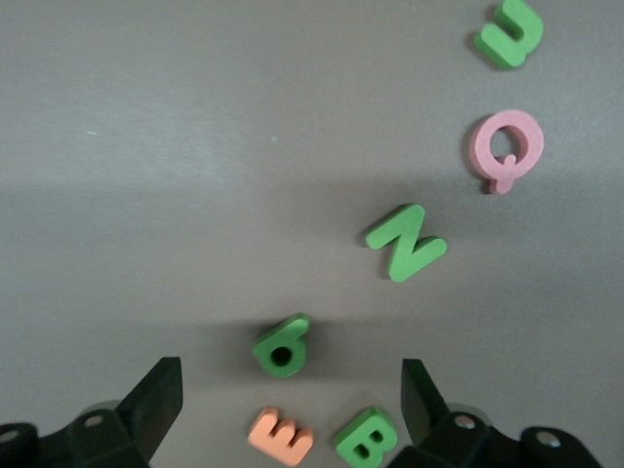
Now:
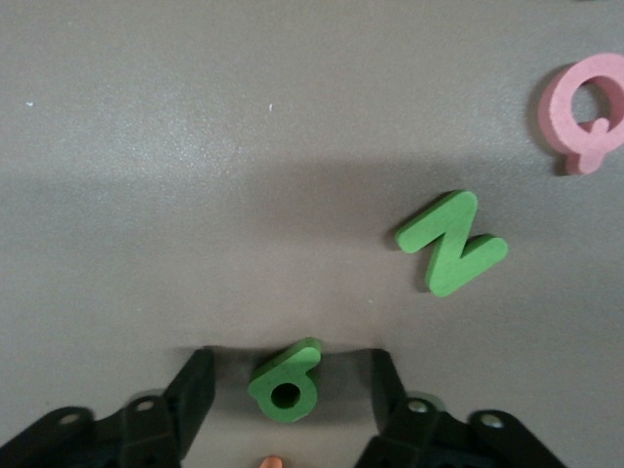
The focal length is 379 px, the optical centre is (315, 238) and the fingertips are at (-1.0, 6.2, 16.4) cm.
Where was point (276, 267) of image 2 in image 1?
[275, 259]
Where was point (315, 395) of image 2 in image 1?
[304, 355]
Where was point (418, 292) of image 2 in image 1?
[381, 279]
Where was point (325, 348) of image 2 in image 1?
[312, 320]
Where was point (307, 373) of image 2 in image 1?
[298, 339]
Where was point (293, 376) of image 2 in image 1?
[287, 341]
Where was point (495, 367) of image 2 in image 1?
[440, 336]
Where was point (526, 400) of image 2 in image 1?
[462, 362]
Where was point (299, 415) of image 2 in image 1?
[292, 372]
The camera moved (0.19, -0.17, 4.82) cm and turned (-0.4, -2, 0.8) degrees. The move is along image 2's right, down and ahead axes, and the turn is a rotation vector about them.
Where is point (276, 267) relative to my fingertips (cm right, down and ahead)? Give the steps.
Match in image 1: (275, 259)
Lens distortion: small
Corrected for the turn = (275, 259) rotated by (0.4, 2, -0.8) degrees = (289, 257)
Shift in x = 289 - 276 = 13 px
Pixels from centre = 289 - 315 = -26 px
Depth = (focal length * move right - pixels from centre * move ahead) / shift = (379 * 0.19 - (-26) * 4.82) / 13 = (72.01 - (-125.32)) / 13 = 197.33 / 13 = 15.2 cm
Right of the camera = (x - centre x) * depth / focal length = (276 - 315) * 15.2 / 379 = -1.6 cm
Down from the camera = (y - centre y) * depth / focal length = (267 - 238) * 15.2 / 379 = 1.2 cm
From the fingertips = (right, down, depth) - fingertips = (-1.6, 1.2, 15.2) - (-1.0, 6.2, 16.4) = (-0.6, -5.0, -1.2) cm
Between the fingers? no
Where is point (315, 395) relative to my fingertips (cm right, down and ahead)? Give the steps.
Match in image 1: (304, 355)
Lens distortion: small
Corrected for the turn = (304, 355) rotated by (0.4, 2, -0.8) degrees = (319, 352)
Shift in y = 352 - 395 = -43 px
Pixels from centre = 352 - 238 = 114 px
Depth = (focal length * move down - pixels from centre * move ahead) / shift = (379 * (-0.17) - 114 * 4.82) / (-43) = (-64.43 - 549.48) / (-43) = -613.91 / (-43) = 14.3 cm
Right of the camera = (x - centre x) * depth / focal length = (315 - 315) * 14.3 / 379 = 0.0 cm
Down from the camera = (y - centre y) * depth / focal length = (395 - 238) * 14.3 / 379 = 5.9 cm
From the fingertips = (right, down, depth) - fingertips = (0.0, 5.9, 14.3) - (-1.0, 6.2, 16.4) = (1.0, -0.3, -2.1) cm
Between the fingers? yes
